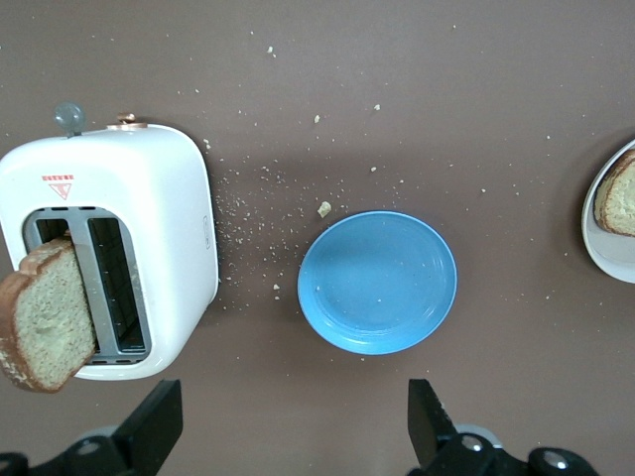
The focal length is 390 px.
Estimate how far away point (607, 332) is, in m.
0.530
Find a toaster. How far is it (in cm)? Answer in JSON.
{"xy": [124, 187], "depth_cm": 29.7}
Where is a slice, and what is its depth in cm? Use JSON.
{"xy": [47, 332], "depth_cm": 29.3}
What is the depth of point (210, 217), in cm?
44.7
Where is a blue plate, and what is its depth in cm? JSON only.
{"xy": [378, 278], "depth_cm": 49.2}
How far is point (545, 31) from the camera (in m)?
0.402
